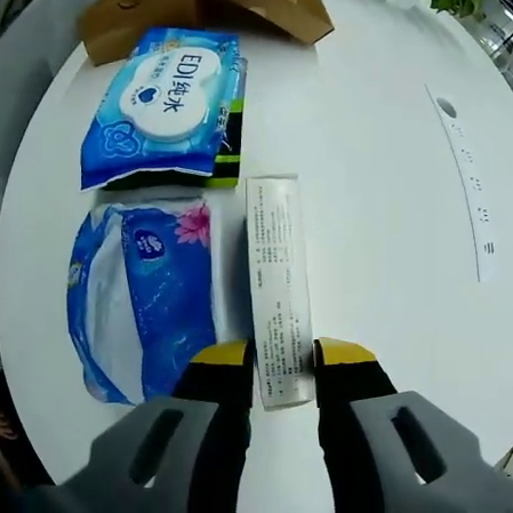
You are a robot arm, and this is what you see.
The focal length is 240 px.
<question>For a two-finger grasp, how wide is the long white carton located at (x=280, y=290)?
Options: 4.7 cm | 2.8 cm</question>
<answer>2.8 cm</answer>
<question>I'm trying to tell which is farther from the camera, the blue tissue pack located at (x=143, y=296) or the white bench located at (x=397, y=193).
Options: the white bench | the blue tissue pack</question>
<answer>the white bench</answer>
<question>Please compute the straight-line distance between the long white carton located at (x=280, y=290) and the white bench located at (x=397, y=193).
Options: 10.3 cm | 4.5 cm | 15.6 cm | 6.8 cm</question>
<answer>15.6 cm</answer>
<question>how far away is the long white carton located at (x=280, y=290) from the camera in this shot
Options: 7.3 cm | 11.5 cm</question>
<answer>11.5 cm</answer>
